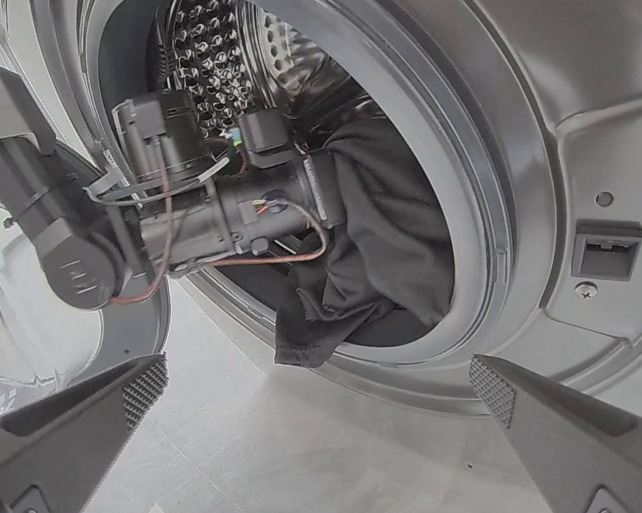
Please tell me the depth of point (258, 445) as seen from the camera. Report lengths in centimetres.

About 52.5 centimeters.

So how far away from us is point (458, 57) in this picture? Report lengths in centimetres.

About 7.3 centimeters.

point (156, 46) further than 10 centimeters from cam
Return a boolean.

True

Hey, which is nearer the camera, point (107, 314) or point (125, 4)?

Point (125, 4).

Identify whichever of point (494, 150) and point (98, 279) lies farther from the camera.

Point (98, 279).

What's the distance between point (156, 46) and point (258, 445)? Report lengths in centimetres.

About 58.1 centimeters.

